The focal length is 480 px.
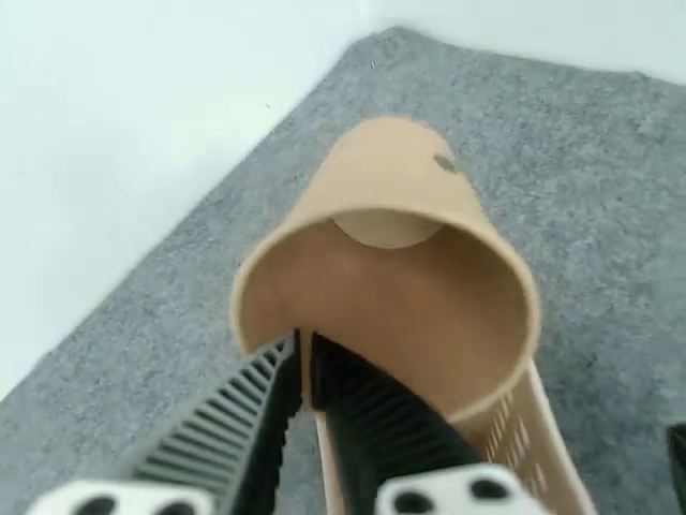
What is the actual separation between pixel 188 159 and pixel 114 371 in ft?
0.658

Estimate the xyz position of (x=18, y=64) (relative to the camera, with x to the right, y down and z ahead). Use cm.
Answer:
(-21.2, -12.7, 31.6)

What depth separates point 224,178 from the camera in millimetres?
489

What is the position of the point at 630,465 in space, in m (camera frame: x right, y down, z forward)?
(0.166, 0.118, 0.277)

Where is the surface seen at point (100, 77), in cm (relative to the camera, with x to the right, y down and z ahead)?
(-18.1, -13.6, 36.4)

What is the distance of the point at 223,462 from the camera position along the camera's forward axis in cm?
8.4

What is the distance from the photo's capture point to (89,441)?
350 millimetres

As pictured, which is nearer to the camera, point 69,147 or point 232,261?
point 69,147

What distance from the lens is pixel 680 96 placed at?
16.99 inches

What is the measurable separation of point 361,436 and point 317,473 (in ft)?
0.782

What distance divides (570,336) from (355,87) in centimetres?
34.5

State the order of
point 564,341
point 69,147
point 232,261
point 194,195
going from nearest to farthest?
1. point 564,341
2. point 69,147
3. point 232,261
4. point 194,195

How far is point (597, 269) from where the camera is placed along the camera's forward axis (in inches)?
13.84

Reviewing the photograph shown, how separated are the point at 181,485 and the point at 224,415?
1.7cm

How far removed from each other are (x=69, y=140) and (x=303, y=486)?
0.299 m

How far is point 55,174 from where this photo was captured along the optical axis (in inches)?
14.37

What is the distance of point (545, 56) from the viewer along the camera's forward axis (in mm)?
503

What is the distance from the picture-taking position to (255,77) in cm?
48.7

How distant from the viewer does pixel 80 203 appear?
1.282 ft

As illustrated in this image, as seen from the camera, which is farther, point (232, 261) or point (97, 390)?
point (232, 261)

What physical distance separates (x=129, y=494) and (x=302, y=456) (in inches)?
10.26

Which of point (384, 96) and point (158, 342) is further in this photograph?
point (384, 96)

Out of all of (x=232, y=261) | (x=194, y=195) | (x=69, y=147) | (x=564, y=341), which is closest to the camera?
(x=564, y=341)
